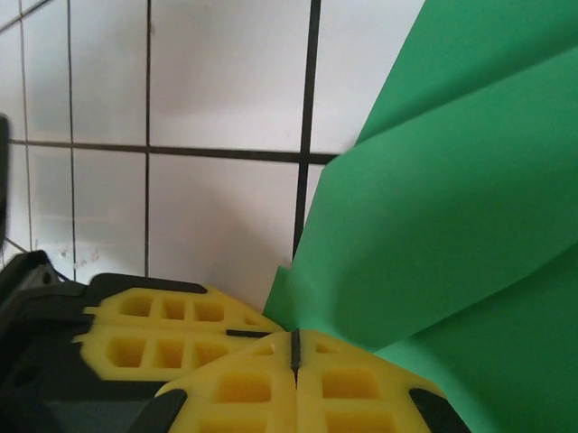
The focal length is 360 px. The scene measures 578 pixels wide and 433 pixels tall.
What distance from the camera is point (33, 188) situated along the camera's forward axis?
30.1 cm

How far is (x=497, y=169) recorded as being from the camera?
0.253 feet

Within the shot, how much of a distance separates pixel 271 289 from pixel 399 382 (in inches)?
2.83

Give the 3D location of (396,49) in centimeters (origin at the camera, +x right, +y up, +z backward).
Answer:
(2.9, 4.6, -9.6)

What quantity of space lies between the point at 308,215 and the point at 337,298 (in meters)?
0.028

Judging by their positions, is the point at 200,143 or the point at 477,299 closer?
the point at 477,299

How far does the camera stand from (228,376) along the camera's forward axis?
70 millimetres

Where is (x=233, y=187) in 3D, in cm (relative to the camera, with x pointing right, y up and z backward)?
(-2.2, 1.3, -14.1)

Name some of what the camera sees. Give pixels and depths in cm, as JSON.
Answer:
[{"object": "paper", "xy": [452, 207], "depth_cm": 8.3}]

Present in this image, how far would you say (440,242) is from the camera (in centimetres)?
8.5

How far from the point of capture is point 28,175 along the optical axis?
1.014ft

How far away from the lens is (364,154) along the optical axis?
0.098m

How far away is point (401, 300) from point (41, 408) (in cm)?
9.2

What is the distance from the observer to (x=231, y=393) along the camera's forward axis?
0.073 metres

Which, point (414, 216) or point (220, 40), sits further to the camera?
point (220, 40)

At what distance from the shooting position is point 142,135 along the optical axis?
0.183m

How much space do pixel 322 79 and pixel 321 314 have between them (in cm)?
7.4

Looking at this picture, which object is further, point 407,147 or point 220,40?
point 220,40
